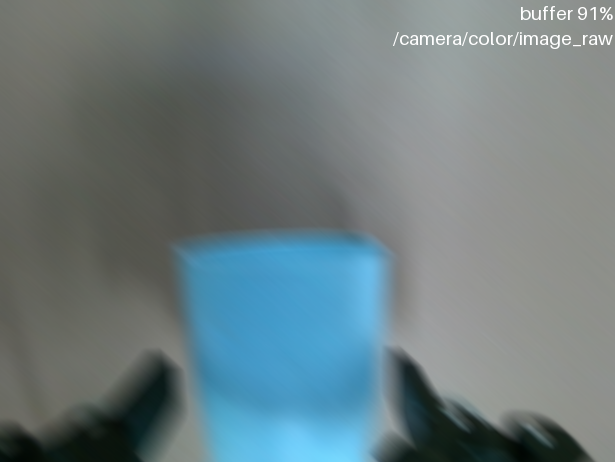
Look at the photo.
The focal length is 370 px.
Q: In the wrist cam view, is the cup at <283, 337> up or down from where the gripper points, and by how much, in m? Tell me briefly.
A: 0.024 m up in the tool frame.
